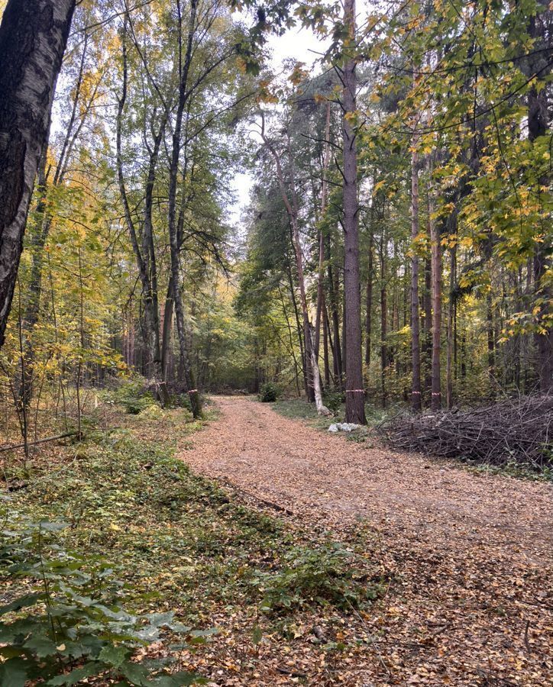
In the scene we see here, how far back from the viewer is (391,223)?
15.8m

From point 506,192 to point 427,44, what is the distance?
1755 mm

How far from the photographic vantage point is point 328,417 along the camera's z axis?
45.3 ft

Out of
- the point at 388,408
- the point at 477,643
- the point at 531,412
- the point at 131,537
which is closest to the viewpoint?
the point at 477,643

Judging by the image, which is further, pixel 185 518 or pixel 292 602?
pixel 185 518

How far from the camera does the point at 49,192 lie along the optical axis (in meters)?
5.75

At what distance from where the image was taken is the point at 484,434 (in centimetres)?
711

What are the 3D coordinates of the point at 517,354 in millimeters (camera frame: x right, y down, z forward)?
(6876, 316, 10930)

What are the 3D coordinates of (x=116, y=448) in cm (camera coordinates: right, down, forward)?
(-285, 187, 681)

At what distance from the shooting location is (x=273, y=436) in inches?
395

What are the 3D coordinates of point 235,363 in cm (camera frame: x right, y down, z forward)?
(-373, 185, 3494)

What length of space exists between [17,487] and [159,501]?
1.67m

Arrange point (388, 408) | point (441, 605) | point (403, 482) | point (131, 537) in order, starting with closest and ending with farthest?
point (441, 605) → point (131, 537) → point (403, 482) → point (388, 408)

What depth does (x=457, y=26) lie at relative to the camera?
3.80 meters

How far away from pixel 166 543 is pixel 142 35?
14.9m

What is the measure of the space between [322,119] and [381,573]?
1786 centimetres

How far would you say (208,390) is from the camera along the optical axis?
3647 centimetres

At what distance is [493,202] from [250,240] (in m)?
18.1

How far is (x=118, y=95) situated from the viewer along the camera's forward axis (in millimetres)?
13625

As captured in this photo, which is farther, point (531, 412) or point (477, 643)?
point (531, 412)

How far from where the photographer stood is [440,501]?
483 centimetres

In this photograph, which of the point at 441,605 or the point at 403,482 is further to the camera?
the point at 403,482

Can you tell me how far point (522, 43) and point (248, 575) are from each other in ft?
18.1
